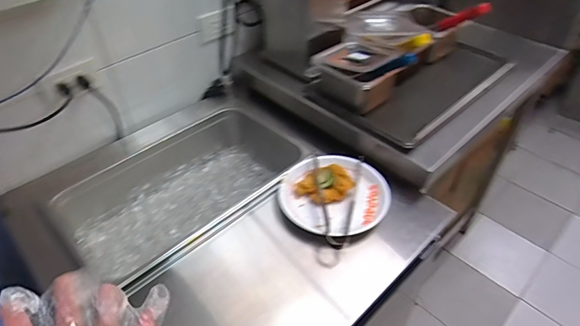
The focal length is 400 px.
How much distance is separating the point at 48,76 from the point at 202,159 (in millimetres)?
400

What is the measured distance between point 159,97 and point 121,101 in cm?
10.6

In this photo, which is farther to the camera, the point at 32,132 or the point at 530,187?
the point at 530,187

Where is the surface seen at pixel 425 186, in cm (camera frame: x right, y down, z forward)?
(28.5, 4.9, 83.2)

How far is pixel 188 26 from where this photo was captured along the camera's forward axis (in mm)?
971

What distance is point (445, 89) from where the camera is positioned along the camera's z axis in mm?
1078

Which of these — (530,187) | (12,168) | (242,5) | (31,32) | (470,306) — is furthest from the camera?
(530,187)

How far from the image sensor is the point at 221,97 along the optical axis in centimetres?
113.6

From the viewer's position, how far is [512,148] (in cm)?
201.2

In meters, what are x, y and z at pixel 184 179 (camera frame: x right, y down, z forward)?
(-0.272, 0.042, 1.018)

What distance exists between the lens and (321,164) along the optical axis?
0.843 meters

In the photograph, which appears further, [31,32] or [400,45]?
[400,45]

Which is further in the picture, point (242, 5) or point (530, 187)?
point (530, 187)

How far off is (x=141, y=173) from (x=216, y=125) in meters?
0.244

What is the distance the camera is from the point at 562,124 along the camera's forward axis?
2.101 metres

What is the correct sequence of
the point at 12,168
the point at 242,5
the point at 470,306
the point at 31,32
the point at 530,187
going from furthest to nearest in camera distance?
the point at 530,187 > the point at 470,306 > the point at 242,5 > the point at 12,168 > the point at 31,32

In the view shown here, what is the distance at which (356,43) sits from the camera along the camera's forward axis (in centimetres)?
95.6

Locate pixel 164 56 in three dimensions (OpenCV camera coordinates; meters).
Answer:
(-0.309, -0.264, 0.978)

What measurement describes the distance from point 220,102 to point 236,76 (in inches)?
3.50

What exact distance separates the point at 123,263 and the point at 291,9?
683mm

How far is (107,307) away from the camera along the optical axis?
0.327 m

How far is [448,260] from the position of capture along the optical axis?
5.310ft

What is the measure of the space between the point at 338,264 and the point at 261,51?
2.043ft
